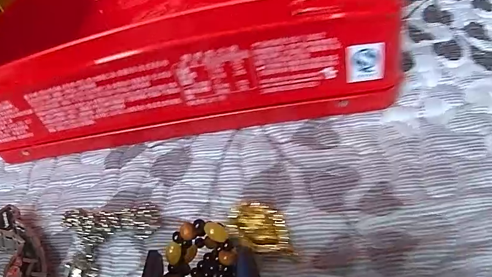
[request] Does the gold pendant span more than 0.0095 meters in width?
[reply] yes
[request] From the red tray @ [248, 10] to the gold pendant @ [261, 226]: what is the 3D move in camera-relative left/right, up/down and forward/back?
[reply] right 0.006 meters; down 0.082 meters; forward 0.011 meters
